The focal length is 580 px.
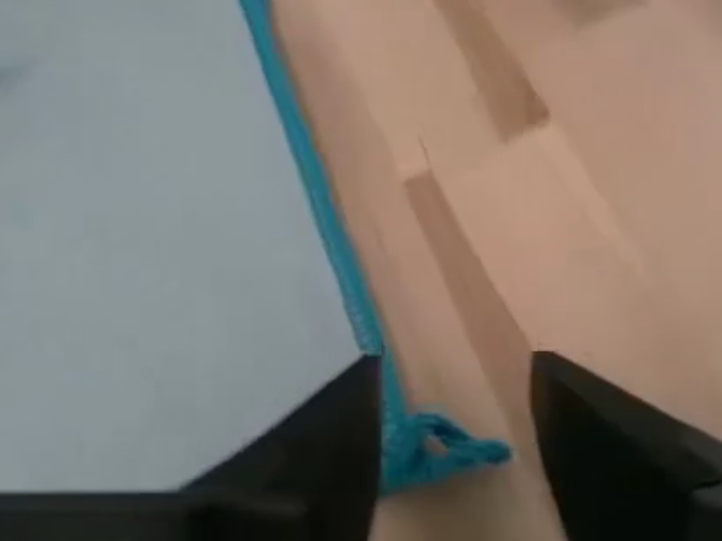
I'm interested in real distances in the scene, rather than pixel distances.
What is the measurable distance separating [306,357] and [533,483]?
58mm

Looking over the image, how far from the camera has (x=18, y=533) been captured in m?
0.037

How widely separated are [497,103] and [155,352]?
0.112 metres

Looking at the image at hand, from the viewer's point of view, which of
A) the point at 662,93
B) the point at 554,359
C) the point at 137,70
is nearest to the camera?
the point at 554,359

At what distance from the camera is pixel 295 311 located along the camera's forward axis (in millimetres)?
144

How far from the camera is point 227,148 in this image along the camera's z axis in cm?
17.2

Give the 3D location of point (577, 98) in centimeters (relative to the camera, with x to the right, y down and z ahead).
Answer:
(5.8, -4.6, 15.1)

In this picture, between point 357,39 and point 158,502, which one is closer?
point 158,502

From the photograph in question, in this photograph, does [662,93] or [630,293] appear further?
[662,93]

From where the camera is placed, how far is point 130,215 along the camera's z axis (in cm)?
17.0

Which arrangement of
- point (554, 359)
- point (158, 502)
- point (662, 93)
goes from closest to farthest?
point (158, 502) → point (554, 359) → point (662, 93)

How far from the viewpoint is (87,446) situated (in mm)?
142

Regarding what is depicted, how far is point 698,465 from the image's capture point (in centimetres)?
6.0

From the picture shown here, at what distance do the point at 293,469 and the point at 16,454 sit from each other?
0.115m

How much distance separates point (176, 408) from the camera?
0.459 feet

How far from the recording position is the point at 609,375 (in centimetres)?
11.9

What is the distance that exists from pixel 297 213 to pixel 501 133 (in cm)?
5.9

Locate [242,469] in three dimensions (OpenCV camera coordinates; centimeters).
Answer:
(-1.3, 2.2, 6.4)

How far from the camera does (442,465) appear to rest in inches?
4.66

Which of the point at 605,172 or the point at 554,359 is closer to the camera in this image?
the point at 554,359

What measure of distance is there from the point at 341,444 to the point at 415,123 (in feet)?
0.362

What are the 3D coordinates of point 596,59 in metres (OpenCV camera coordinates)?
(0.066, -0.059, 0.155)

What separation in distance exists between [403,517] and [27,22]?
22.4cm
